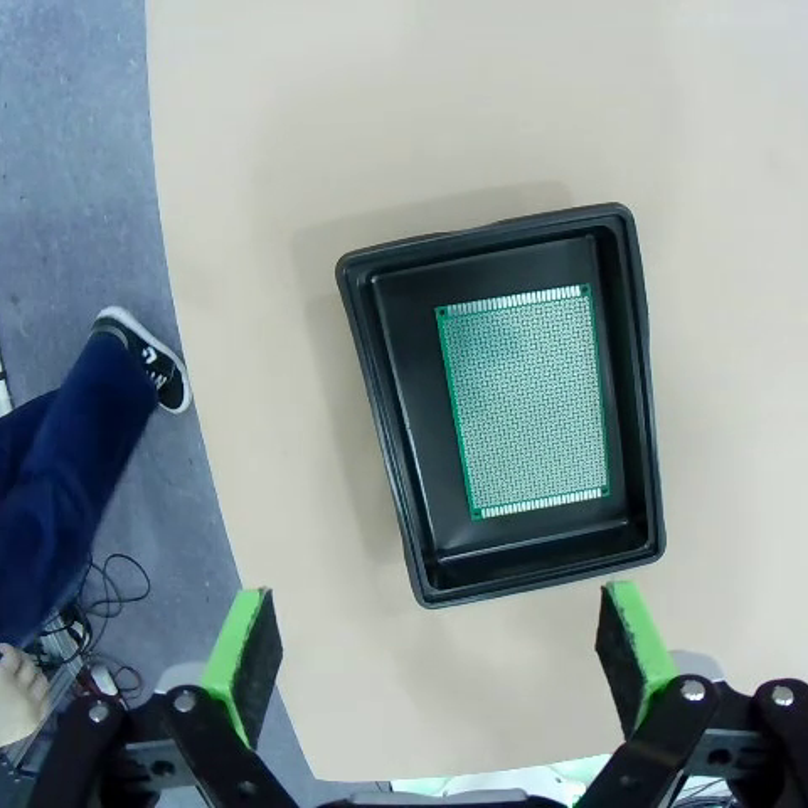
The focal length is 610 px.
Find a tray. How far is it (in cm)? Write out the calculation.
Position in the image: (389, 423)
Endpoints: (378, 432), (651, 380)
Span in pixels = √((651 - 378)² + (432 - 380)²) = 278 px
Physical span ≈ 13.4 cm
Distance = focal length · physical span / span in pixels = 610 · 13.4 / 278 = 29.4 cm
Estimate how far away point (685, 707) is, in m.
0.09
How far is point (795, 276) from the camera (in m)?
0.29
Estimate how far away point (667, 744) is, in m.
0.08
